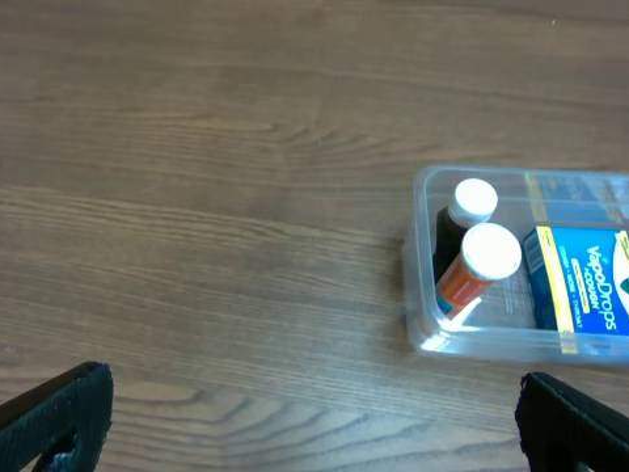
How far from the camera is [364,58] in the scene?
20.79 inches

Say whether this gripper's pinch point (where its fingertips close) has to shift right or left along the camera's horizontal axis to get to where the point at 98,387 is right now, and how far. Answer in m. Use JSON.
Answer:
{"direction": "left", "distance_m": 0.045}

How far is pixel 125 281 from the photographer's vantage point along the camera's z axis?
0.378m

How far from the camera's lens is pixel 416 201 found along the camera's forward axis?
0.312 m

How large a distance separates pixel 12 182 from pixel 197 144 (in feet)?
0.610

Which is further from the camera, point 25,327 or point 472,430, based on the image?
point 25,327

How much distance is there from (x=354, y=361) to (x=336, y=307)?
49 mm

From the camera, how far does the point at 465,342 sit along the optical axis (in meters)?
0.295

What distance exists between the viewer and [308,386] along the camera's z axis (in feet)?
1.123

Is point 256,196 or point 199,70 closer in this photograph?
point 256,196

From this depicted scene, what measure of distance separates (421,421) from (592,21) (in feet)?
1.925

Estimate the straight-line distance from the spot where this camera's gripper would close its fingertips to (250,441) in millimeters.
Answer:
262

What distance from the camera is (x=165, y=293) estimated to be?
1.227ft

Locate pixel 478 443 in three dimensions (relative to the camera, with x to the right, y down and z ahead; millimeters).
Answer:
(127, 161, 327)

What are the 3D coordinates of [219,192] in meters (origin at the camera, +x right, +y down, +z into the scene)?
(-0.095, -0.044, 0.425)

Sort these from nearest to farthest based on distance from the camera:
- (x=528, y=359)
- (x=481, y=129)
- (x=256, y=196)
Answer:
(x=528, y=359)
(x=256, y=196)
(x=481, y=129)

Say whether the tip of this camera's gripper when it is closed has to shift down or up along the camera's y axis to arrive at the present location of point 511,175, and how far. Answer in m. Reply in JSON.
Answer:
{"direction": "up", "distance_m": 0.081}

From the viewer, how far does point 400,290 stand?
384mm

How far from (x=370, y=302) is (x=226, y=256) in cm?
13.8

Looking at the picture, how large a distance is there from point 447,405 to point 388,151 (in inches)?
10.15

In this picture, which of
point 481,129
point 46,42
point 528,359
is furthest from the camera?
point 46,42

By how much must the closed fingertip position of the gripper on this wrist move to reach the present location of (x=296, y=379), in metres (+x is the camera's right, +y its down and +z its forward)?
(-0.013, 0.082, 0.249)

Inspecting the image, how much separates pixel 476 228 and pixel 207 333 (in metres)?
0.231

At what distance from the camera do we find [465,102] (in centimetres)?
49.8

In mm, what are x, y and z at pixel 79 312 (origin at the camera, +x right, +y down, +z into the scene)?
(-202, 66, 363)

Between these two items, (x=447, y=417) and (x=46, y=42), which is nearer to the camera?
(x=447, y=417)

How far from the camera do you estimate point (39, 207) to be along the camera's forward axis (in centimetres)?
41.0
